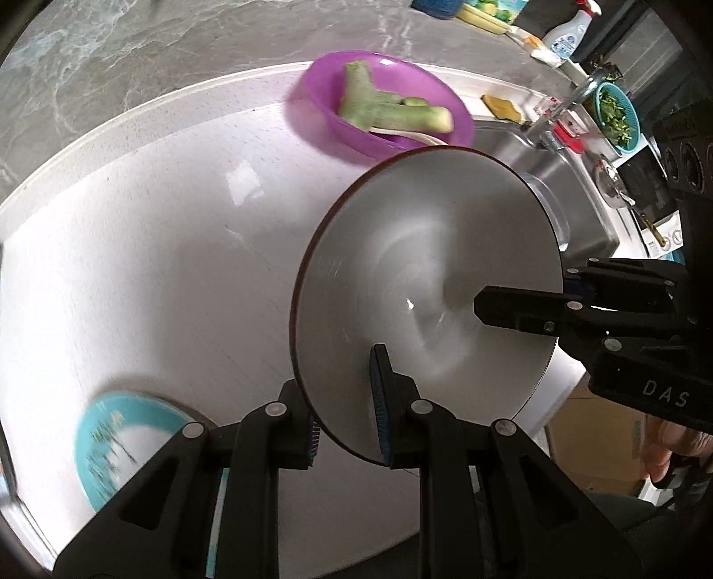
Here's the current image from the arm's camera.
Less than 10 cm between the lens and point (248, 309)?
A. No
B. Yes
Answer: A
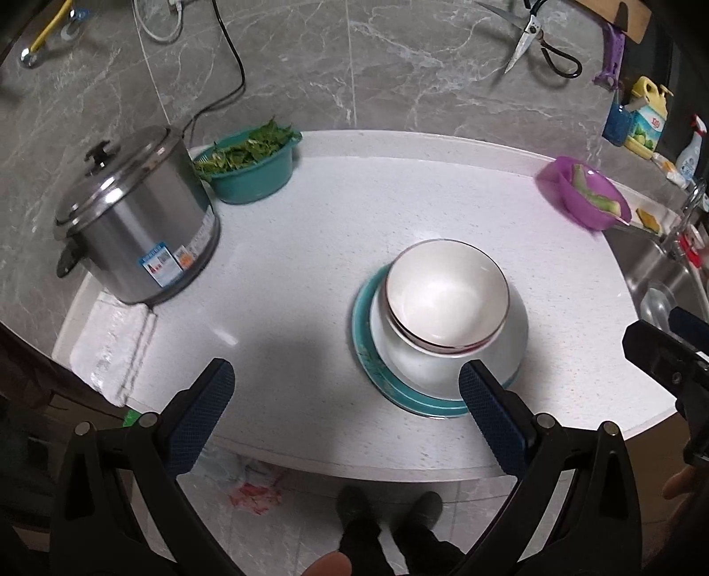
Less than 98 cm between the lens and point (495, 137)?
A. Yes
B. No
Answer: A
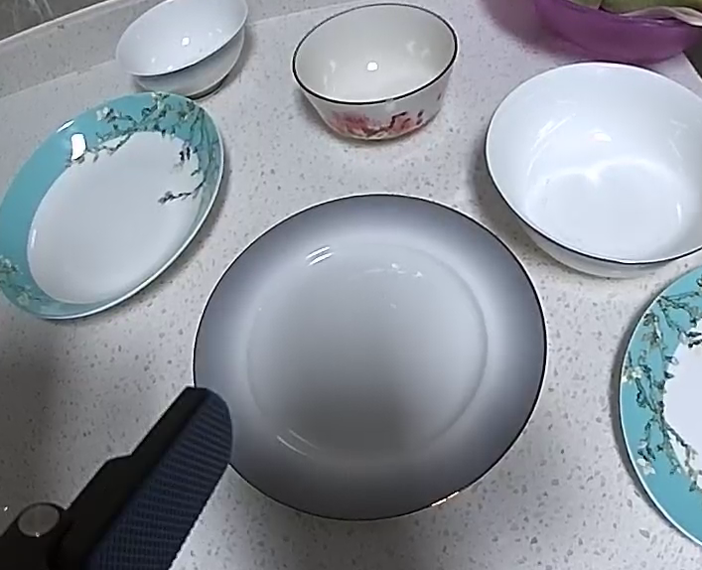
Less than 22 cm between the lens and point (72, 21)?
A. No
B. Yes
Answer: A
